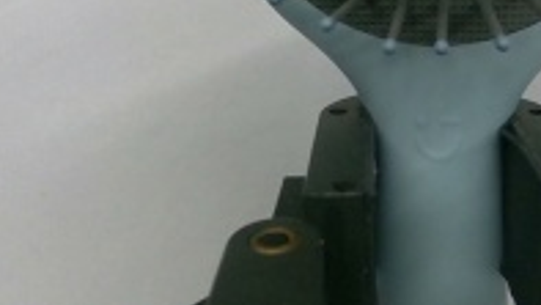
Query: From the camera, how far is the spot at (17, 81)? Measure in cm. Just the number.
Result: 21.3
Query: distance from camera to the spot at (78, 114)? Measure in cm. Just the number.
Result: 20.5
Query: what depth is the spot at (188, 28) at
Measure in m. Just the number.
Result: 0.207
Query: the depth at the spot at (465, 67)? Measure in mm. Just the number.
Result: 81
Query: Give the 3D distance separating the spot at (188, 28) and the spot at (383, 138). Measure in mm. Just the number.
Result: 132
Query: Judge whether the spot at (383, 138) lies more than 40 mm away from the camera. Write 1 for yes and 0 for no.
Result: 1
